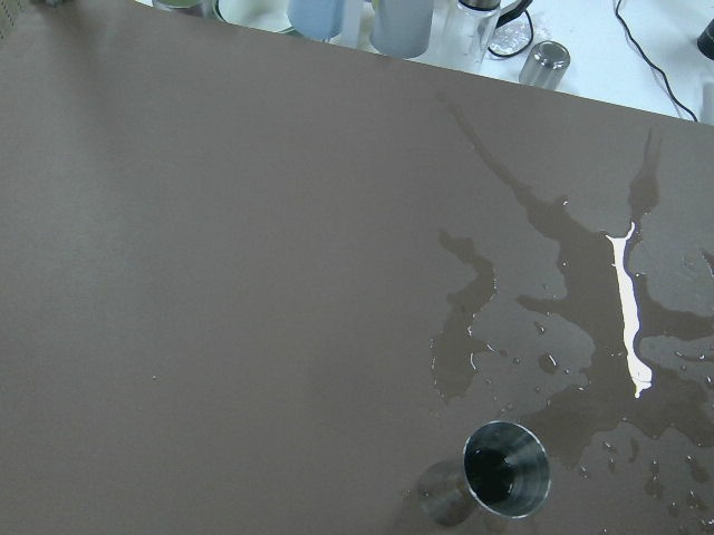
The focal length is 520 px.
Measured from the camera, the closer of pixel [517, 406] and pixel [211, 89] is pixel [517, 406].
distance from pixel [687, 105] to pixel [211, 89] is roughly six hundred eighty-six millimetres
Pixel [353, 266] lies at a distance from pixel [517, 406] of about one hundred seventy-three millimetres.
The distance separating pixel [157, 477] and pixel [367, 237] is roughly two hundred fifty millimetres.
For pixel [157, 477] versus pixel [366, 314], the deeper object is pixel [366, 314].
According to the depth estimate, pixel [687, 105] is seven hundred sixty-nine millimetres from the camera.
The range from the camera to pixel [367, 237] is four hundred sixty-four millimetres.
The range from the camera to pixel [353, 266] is four hundred forty-eight millimetres.
